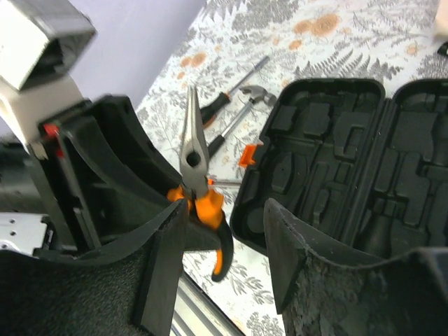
Q: If y counts upward from the bottom of the image, does max(y of the screwdriver @ (208, 112), y of the pliers @ (206, 202)) equal the y of the screwdriver @ (208, 112)?
1: yes
2: no
A: 1
Q: Which side of the case @ (352, 159) do I nudge, right or left, so it ends up closer to the middle of the image?
1: left
2: right
A: 2
Q: Using a depth slice that isolates whichever of the pliers @ (206, 202) and the hammer @ (259, 94) is nearer, would the slice exclude the hammer @ (259, 94)?
1: yes
2: no
A: 1
